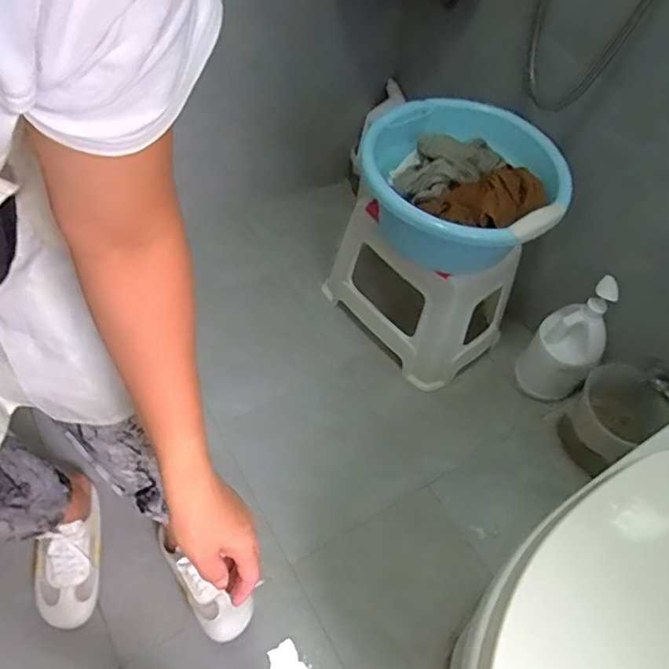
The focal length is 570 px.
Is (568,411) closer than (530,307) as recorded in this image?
Yes

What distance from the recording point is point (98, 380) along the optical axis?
24.20 inches

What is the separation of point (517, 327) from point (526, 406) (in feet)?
0.88

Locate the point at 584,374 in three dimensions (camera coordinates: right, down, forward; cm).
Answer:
(48.4, 7.8, 111.1)

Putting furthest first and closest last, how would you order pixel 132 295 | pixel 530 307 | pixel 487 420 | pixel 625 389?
pixel 530 307, pixel 487 420, pixel 625 389, pixel 132 295

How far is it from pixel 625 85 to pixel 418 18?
55.2 centimetres

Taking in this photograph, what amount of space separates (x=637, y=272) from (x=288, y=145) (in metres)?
0.95

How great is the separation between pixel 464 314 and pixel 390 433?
0.29 m

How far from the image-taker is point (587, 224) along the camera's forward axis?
1.15 metres

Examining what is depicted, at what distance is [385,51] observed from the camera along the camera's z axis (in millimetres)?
1326

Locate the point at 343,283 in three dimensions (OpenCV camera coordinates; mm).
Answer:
(20, -111, 1264)

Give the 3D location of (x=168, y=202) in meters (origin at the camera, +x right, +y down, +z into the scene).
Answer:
(-0.109, -0.086, 0.376)

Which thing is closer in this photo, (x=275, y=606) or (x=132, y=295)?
(x=132, y=295)

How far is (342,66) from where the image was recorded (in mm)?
1403

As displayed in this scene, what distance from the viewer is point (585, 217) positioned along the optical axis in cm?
114.3

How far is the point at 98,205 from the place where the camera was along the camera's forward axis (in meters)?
0.31

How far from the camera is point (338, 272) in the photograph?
1272mm

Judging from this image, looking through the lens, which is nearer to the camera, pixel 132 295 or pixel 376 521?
pixel 132 295

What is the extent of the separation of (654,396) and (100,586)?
1033mm

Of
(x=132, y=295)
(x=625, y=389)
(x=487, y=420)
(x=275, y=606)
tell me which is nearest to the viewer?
(x=132, y=295)

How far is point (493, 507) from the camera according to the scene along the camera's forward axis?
3.588 ft

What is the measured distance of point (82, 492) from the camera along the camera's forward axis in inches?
39.04

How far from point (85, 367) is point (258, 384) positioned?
597 millimetres
